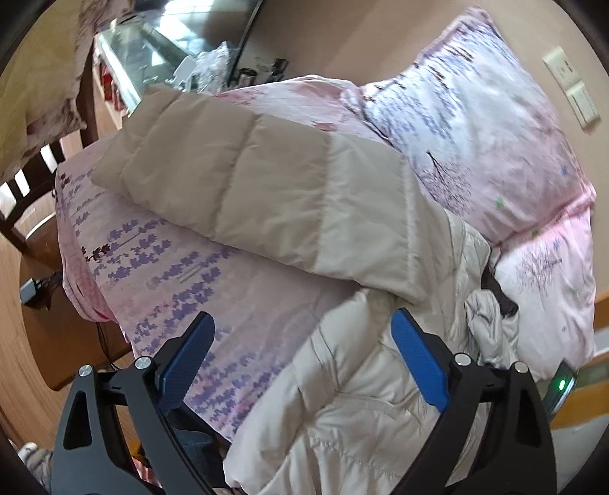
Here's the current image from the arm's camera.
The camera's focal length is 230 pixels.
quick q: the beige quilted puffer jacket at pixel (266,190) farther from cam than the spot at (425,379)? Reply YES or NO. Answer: YES
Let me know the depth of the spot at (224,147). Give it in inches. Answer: It's about 7.6 in away.
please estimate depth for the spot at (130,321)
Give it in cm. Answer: Approximately 14.0 cm.
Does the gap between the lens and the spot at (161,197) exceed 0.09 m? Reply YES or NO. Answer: YES
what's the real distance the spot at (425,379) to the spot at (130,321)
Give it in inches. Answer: Approximately 7.7 in.
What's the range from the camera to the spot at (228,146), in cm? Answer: I'd estimate 19.7 cm.
